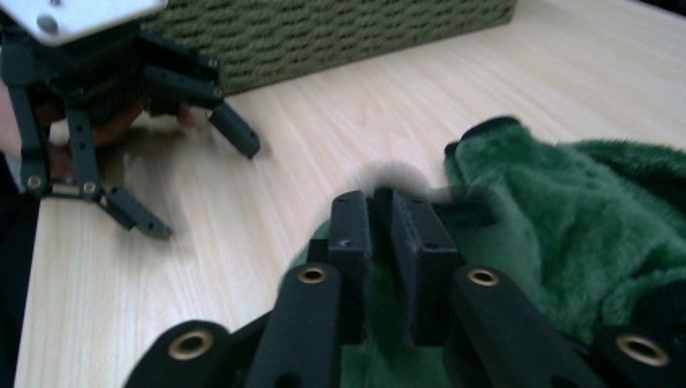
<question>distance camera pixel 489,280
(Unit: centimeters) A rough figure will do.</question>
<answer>7 cm.</answer>
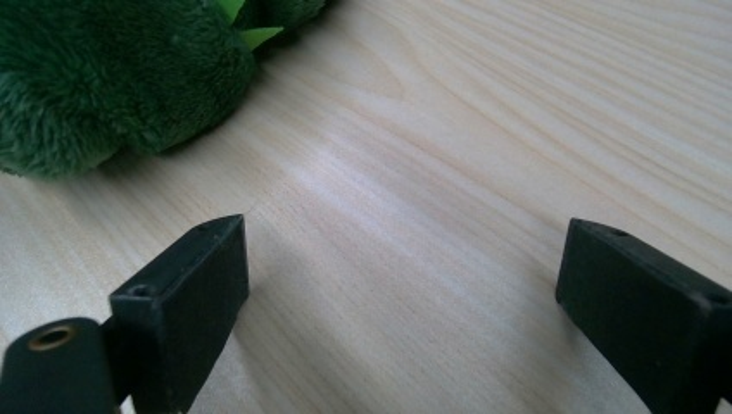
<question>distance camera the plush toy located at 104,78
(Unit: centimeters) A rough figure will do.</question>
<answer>10 cm.</answer>
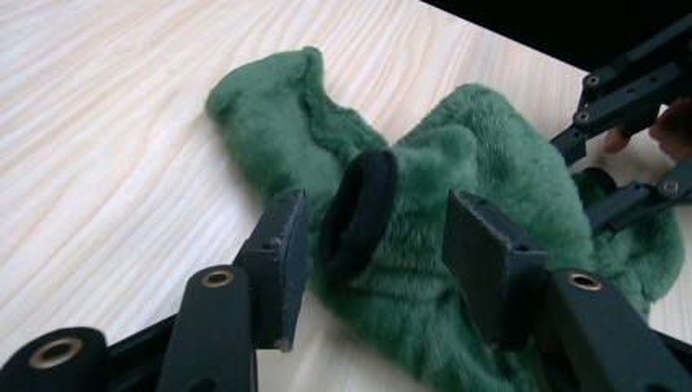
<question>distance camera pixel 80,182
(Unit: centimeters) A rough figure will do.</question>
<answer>17 cm.</answer>
